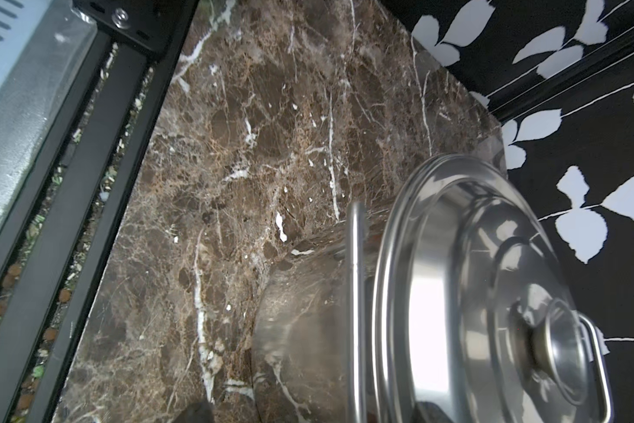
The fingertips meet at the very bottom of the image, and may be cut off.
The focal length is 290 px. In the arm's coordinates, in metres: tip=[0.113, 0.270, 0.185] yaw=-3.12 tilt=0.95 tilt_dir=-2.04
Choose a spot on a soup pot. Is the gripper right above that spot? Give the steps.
Soup pot: pixel (426, 346)
Where the gripper would land: (189, 378)
Error right in the image ≈ 0.062 m
Error up in the image ≈ 0.021 m
Image right, in the arm's axes = (cos(yaw), sin(yaw)) = (cos(-3.12), sin(-3.12)) = (-1.000, -0.022)
Image up, in the arm's axes = (-sin(yaw), cos(yaw)) = (0.022, -1.000)
Move = error right × image right + error up × image up = 0.062 × (-1.000, -0.022) + 0.021 × (0.022, -1.000) = (-0.062, -0.022) m
Target = tip + move = (0.113, 0.270) + (-0.062, -0.022) = (0.051, 0.248) m
Length of the move = √((-0.062)² + (-0.022)²) = 0.066 m
Lined up (within 0.02 m)? 0.066 ≥ 0.02, so no
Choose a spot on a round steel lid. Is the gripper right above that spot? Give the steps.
Round steel lid: pixel (478, 349)
Where the gripper would land: (189, 378)
Error right in the image ≈ 0.094 m
Error up in the image ≈ 0.021 m
Image right, in the arm's axes = (cos(yaw), sin(yaw)) = (cos(-3.12), sin(-3.12)) = (-1.000, -0.022)
Image up, in the arm's axes = (-sin(yaw), cos(yaw)) = (0.022, -1.000)
Move = error right × image right + error up × image up = 0.094 × (-1.000, -0.022) + 0.021 × (0.022, -1.000) = (-0.094, -0.023) m
Target = tip + move = (0.113, 0.270) + (-0.094, -0.023) = (0.019, 0.247) m
Length of the move = √((-0.094)² + (-0.023)²) = 0.097 m
Lined up (within 0.02 m)? 0.097 ≥ 0.02, so no
